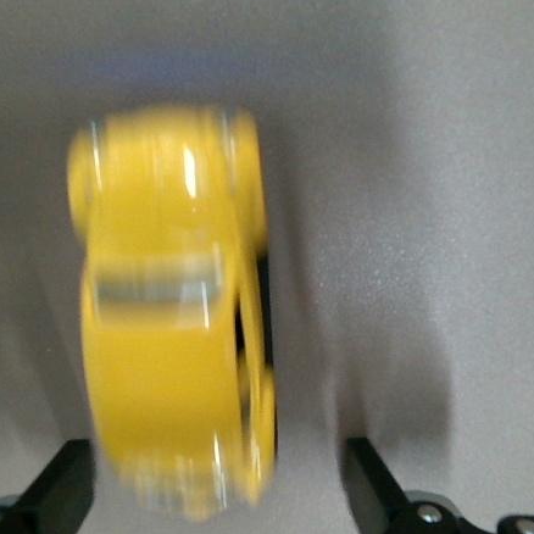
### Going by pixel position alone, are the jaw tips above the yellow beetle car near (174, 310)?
No.

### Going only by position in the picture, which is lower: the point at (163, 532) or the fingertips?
The point at (163, 532).

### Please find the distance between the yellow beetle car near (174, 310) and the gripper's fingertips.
0.081m.

